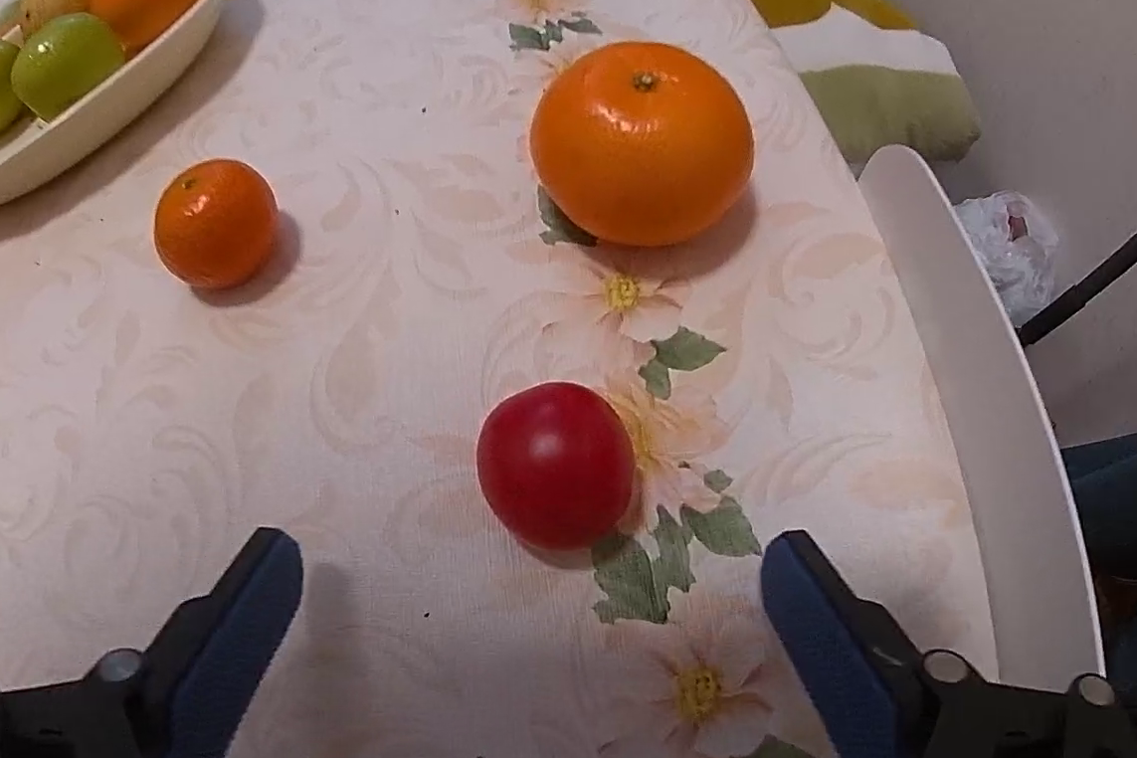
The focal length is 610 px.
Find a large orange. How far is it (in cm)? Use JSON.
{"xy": [640, 139], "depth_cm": 13.1}
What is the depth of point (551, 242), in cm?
16.5
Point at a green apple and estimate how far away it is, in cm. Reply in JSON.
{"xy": [77, 49], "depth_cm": 16.8}
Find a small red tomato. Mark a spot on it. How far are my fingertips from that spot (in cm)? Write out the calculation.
Where the fingertips would meet: pixel (534, 541), depth ~ 12.9 cm
Small red tomato: pixel (557, 463), depth ~ 11.1 cm
Forward = object depth - fingertip depth = 11.1 - 12.9 = -1.8 cm
Right of the fingertips ~ 0.4 cm
Down from the fingertips ~ -2.0 cm
Distance = sqrt(forward**2 + right**2 + down**2) = sqrt((-1.8)**2 + 0.4**2 + (-2.0)**2) = 2.7 cm
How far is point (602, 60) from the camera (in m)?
0.141
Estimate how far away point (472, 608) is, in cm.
12.1
